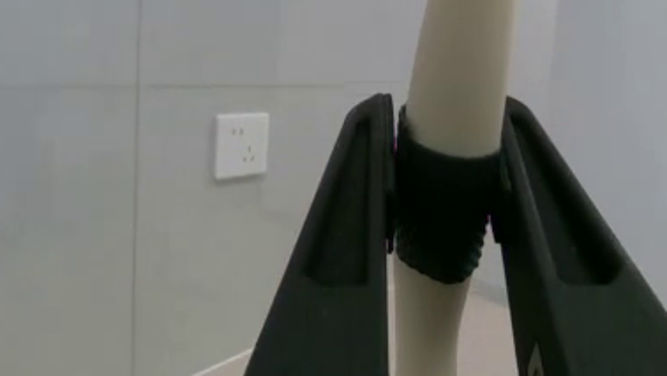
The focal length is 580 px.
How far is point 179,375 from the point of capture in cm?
72.0

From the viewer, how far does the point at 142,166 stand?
0.616 meters

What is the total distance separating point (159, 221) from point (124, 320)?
111 millimetres

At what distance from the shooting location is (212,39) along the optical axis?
0.640m

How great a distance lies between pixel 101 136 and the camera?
0.575 meters

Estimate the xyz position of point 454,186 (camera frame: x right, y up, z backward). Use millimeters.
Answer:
(21, 0, -98)

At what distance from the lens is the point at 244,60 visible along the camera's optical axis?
2.227 feet

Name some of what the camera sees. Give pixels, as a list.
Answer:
- knife [468, 20]

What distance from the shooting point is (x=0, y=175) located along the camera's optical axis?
519 mm

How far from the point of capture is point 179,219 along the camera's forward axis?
0.666 metres

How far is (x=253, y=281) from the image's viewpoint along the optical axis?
2.556 feet

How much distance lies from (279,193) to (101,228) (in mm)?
239

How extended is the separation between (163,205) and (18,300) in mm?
158

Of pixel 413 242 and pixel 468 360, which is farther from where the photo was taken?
pixel 468 360

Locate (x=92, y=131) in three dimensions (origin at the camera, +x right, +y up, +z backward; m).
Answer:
(-0.228, 0.055, -0.568)

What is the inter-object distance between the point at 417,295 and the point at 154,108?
54.7 cm

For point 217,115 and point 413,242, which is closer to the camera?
point 413,242

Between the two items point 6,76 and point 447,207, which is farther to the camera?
point 6,76
